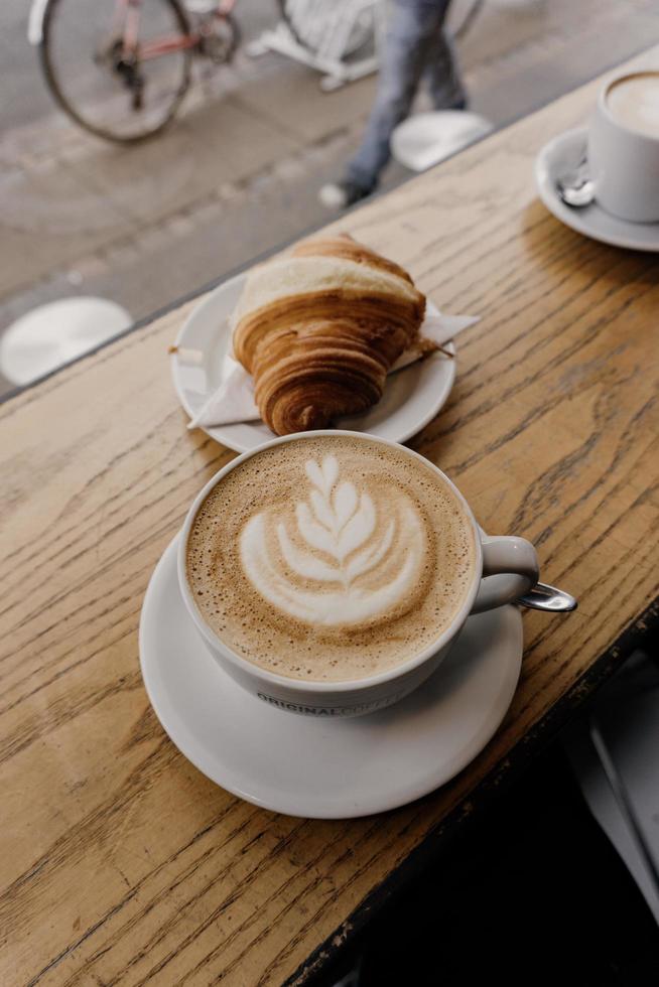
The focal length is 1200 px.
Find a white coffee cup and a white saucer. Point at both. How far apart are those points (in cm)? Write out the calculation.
White coffee cup: pixel (399, 677), depth ≈ 44.1 cm
White saucer: pixel (311, 743), depth ≈ 47.1 cm
Gap across the image ≈ 4.5 cm
Depth gap = 47.1 - 44.1 = 3.0 cm
Distance = √(gap across the image² + depth gap²) = √(4.5² + 3.0²) = 5.4 cm
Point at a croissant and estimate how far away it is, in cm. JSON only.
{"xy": [323, 331], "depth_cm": 58.6}
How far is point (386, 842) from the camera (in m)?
0.47
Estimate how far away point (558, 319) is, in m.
0.67
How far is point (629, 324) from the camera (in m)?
0.67
